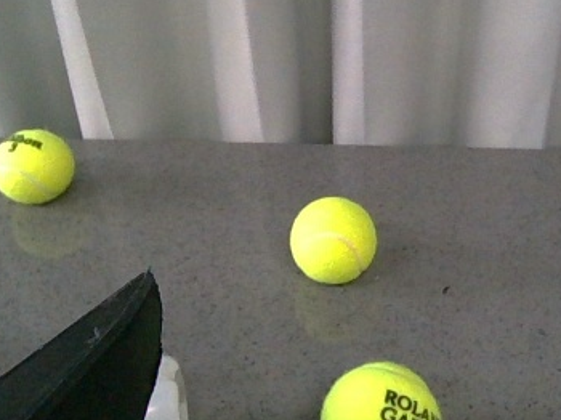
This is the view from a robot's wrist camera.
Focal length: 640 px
**In gripper-forward terms, how far away is the ball at (380, 412) from the tips, in m? Tell me briefly.**
Around 0.146 m forward.

**Which way, up or down in the wrist camera picture, should the jaws move so they point straight at the ball at (380, 412)? Answer in a sentence.**
Go down to aim at the ball at (380, 412).

